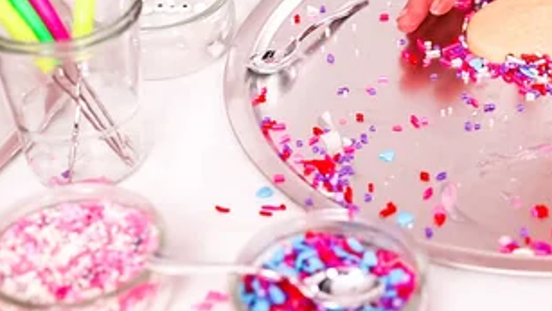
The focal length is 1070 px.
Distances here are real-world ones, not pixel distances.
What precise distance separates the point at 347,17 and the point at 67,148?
0.27 metres

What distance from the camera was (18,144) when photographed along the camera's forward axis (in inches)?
32.4

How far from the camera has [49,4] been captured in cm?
73

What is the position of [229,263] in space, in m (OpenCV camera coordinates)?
(-0.03, 0.07, 0.67)

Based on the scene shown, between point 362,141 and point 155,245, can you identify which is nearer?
point 155,245

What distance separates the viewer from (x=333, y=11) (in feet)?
3.04

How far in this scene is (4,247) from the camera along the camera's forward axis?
2.20 feet

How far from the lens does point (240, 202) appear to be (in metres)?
0.75

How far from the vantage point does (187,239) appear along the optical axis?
0.72 metres

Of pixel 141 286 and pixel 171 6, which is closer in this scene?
pixel 141 286

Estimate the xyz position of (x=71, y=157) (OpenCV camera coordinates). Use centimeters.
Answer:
(-15, 0, 79)

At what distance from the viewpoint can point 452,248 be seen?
0.68 metres

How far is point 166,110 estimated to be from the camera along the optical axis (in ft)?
2.77

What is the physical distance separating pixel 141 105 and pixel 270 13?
0.17 m

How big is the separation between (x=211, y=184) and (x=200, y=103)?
0.10m

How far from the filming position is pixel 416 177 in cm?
74

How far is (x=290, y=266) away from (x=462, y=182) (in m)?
0.16

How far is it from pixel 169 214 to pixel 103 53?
123 millimetres

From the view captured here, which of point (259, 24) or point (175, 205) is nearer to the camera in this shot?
point (175, 205)

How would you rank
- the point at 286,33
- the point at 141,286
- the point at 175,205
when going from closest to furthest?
the point at 141,286, the point at 175,205, the point at 286,33

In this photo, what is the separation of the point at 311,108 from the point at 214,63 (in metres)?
0.11

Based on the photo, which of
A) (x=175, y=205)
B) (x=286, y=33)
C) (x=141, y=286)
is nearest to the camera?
(x=141, y=286)

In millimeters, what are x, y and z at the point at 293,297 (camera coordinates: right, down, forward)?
(10, 81, 619)
